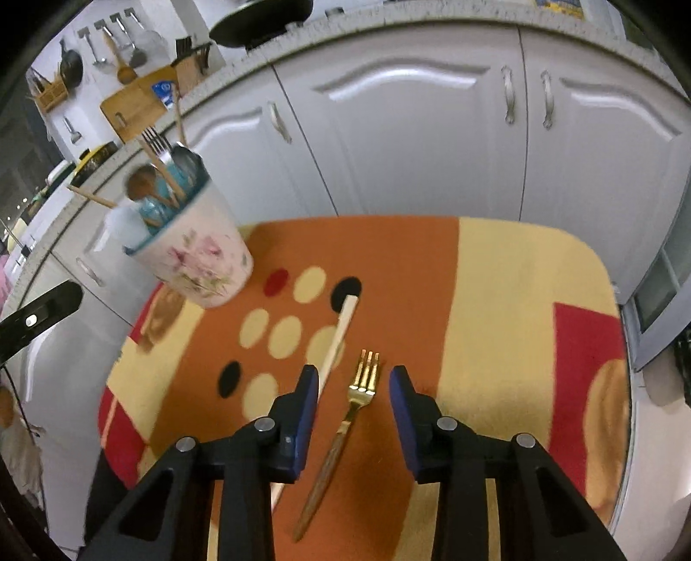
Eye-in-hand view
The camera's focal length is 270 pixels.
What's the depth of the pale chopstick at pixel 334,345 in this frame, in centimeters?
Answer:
Approximately 20 centimeters.
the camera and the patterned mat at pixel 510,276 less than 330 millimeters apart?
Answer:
yep
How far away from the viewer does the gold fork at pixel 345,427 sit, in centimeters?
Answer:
Depth: 16 centimeters.
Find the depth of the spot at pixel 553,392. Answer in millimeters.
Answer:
I'd estimate 128 millimeters.
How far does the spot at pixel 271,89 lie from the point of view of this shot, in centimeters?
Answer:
Its depth is about 39 centimeters.
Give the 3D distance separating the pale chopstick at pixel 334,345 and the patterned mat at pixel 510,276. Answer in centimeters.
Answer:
I get 15 centimeters.
